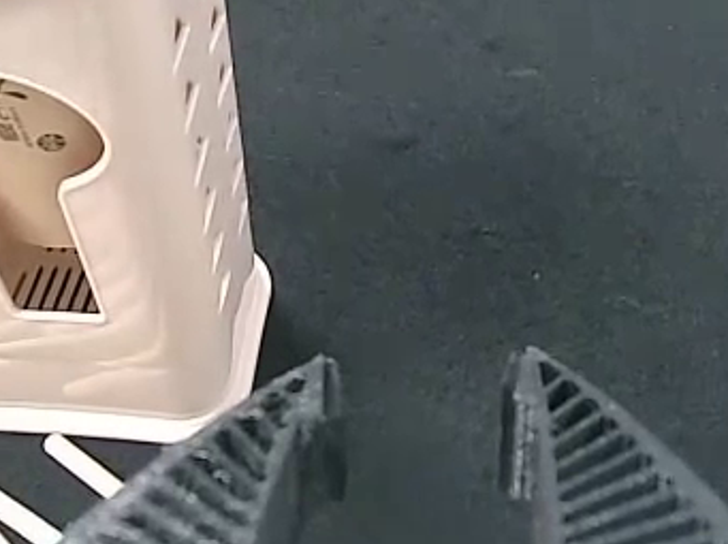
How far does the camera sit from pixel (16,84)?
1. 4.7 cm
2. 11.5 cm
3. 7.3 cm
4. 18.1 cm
4
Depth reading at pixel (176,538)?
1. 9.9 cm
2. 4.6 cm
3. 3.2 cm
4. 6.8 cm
1
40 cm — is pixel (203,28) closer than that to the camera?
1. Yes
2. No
1
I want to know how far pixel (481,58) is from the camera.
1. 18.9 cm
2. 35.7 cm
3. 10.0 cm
2
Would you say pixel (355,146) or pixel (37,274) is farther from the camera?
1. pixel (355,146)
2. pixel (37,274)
1
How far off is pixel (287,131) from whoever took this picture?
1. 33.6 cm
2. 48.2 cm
1
